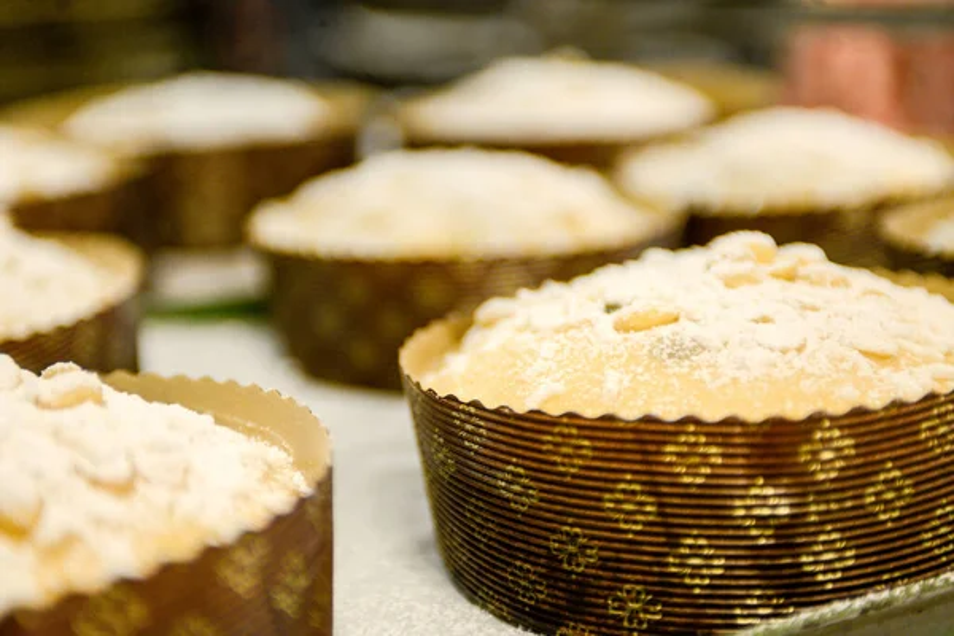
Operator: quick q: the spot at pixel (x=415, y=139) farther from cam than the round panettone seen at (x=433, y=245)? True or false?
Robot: True
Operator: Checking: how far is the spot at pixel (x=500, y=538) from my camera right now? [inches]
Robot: 22.0 inches
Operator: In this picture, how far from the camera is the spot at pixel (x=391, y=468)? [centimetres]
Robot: 67.4 centimetres
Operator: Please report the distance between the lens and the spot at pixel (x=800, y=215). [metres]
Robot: 0.785 metres
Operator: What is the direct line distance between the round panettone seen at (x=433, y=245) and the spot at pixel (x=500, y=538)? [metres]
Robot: 0.200 metres
